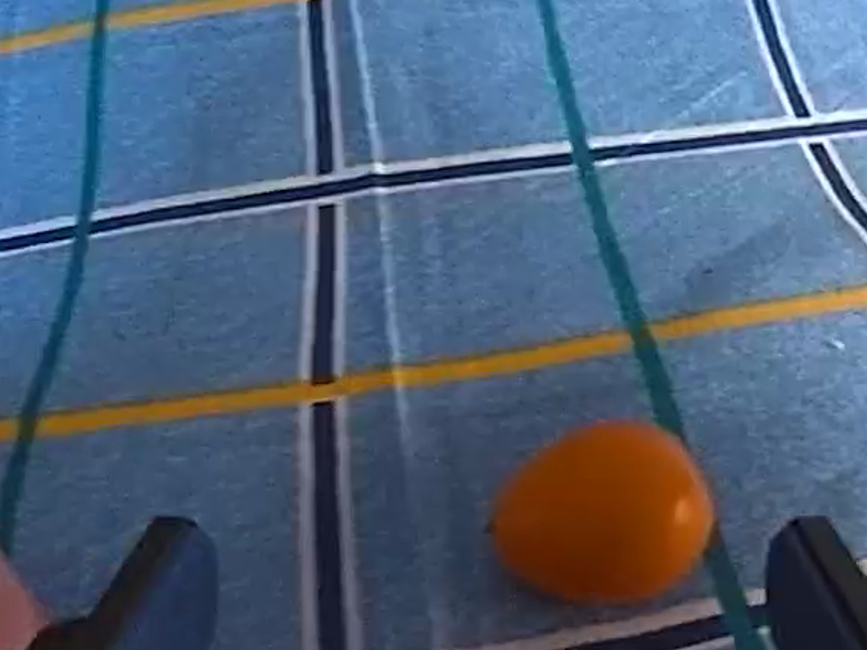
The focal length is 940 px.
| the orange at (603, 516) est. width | 3.9 centimeters |
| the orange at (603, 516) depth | 16.0 centimeters |
